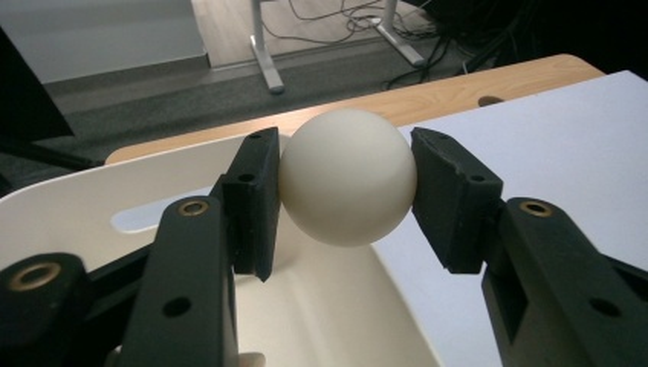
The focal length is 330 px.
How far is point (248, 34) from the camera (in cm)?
196.7
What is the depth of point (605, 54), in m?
1.219
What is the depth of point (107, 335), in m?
0.065
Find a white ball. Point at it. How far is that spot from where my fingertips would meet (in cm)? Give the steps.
Where the fingertips would meet: pixel (338, 169), depth ≈ 10.8 cm
White ball: pixel (347, 165), depth ≈ 9.9 cm
Ahead = object depth - fingertip depth = 9.9 - 10.8 = -0.9 cm
Right of the fingertips ≈ 0.2 cm
Down from the fingertips ≈ -0.1 cm
Straight-line distance = √(ahead² + right² + down²) = √((-0.9)² + 0.2² + (-0.1)²) = 0.9 cm
